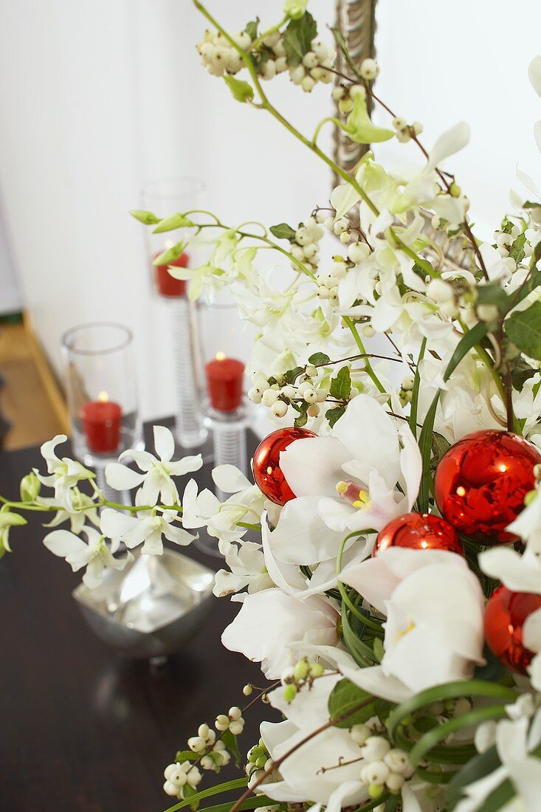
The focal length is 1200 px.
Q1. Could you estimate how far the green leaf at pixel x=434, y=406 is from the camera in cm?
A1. 80.0

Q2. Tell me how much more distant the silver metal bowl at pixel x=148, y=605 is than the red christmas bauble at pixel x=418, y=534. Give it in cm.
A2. 57.1

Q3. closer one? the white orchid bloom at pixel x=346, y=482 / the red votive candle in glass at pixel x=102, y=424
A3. white orchid bloom

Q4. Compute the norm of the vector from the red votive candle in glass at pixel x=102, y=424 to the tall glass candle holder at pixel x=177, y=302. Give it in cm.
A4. 28.8

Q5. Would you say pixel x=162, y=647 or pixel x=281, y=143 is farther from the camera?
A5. pixel x=281, y=143

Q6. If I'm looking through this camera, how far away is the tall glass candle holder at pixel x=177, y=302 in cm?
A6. 175.5

